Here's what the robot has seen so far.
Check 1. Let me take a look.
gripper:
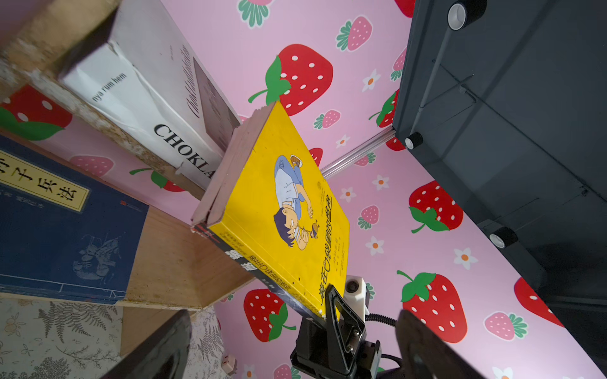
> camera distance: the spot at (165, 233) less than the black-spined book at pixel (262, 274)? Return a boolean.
false
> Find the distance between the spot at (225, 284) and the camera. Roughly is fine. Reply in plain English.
In this image, the depth of the spot at (225, 284) is roughly 44 centimetres.
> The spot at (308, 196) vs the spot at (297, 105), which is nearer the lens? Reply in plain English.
Measured from the camera, the closer of the spot at (308, 196) and the spot at (297, 105) is the spot at (308, 196).
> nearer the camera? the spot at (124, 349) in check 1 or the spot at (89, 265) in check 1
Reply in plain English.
Looking at the spot at (124, 349) in check 1 and the spot at (89, 265) in check 1, the camera sits closer to the spot at (89, 265) in check 1.
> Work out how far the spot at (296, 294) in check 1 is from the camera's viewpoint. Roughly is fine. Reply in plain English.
The depth of the spot at (296, 294) in check 1 is 19 centimetres.
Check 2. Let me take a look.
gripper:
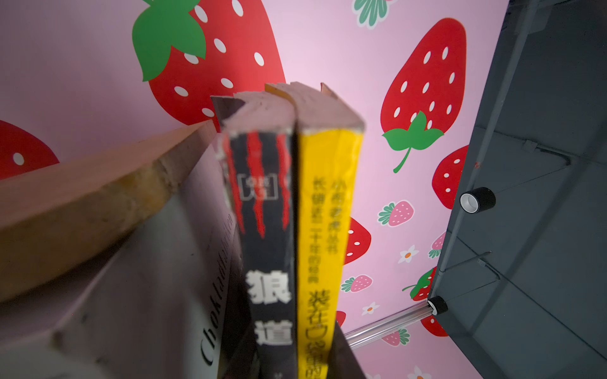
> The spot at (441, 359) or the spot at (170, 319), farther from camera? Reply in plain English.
Between the spot at (441, 359) and the spot at (170, 319), the more distant from the lens is the spot at (441, 359).
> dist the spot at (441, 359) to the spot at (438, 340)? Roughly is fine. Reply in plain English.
Between the spot at (441, 359) and the spot at (438, 340), the distance is 5 centimetres.
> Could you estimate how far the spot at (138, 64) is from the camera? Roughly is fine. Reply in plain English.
The estimated depth of the spot at (138, 64) from the camera is 24 centimetres.
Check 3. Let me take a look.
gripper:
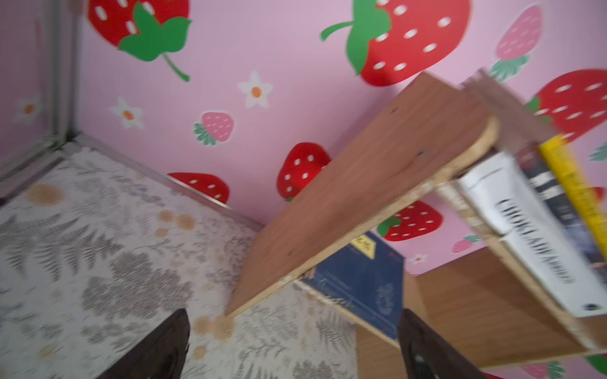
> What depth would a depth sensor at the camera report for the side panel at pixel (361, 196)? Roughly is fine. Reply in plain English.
The camera's distance to the side panel at pixel (361, 196) comes out to 26 centimetres.
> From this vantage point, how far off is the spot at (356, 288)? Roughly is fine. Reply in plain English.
In this image, the depth of the spot at (356, 288) is roughly 31 centimetres.
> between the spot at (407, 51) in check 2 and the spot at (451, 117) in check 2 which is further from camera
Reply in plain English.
Comparing the spot at (451, 117) in check 2 and the spot at (407, 51) in check 2, the more distant object is the spot at (451, 117) in check 2.
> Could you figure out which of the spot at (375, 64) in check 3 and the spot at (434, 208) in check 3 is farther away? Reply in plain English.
Of the spot at (375, 64) in check 3 and the spot at (434, 208) in check 3, the more distant from the viewpoint is the spot at (434, 208) in check 3.
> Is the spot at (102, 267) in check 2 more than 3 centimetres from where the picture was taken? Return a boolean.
true
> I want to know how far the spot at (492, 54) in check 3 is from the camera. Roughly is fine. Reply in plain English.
The distance between the lens and the spot at (492, 54) in check 3 is 36 centimetres.
